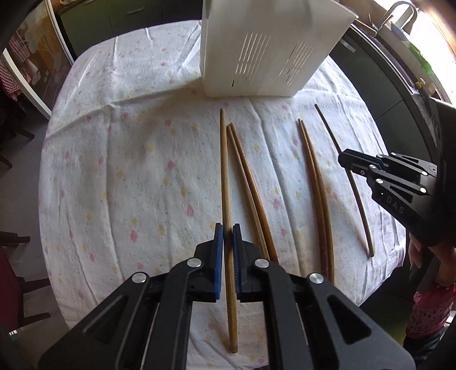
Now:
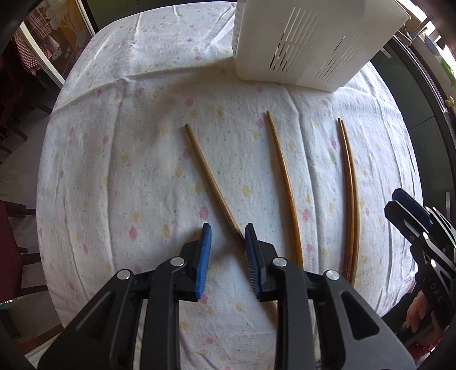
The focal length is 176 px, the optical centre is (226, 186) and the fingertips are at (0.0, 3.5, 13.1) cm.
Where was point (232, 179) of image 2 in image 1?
[210, 181]
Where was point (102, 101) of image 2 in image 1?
[92, 126]
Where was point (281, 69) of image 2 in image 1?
[242, 84]
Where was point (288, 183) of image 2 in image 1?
[252, 180]
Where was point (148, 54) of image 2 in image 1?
[128, 80]
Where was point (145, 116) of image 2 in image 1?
[133, 138]
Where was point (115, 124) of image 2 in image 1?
[107, 146]
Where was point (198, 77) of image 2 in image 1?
[173, 99]
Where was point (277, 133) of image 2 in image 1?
[243, 140]
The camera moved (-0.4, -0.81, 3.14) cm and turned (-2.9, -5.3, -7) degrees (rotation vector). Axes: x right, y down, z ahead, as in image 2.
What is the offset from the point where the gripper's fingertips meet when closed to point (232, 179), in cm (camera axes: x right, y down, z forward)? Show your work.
Match in image 1: (210, 181)
Lens distortion: small
Without the rotation = (210, 181) rotated by (2.9, 5.3, 7) degrees = (228, 171)
Shift in y = 171 − 179 = -8 px, too small to triangulate
Estimated depth ≈ 13.7 cm
Right of the camera = (x − centre x) × depth ÷ focal length = (232 − 226) × 13.7 ÷ 176 = 0.5 cm
Down from the camera = (y − centre y) × depth ÷ focal length = (179 − 186) × 13.7 ÷ 176 = -0.5 cm
Offset = (right, down, depth) − fingertips = (0.5, -0.5, 13.7) − (0.0, 3.5, 13.1) = (0.5, -4.0, 0.6) cm
Between the fingers? no
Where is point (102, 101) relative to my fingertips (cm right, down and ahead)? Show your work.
Match in image 1: (92, 126)
Lens distortion: too large to triangulate
Estimated depth ≈ 14.0 cm
Right of the camera ≈ -13.6 cm
Down from the camera ≈ -9.4 cm
Offset = (right, down, depth) − fingertips = (-13.6, -9.4, 14.0) − (0.0, 3.5, 13.1) = (-13.6, -12.9, 0.9) cm
Between the fingers? no
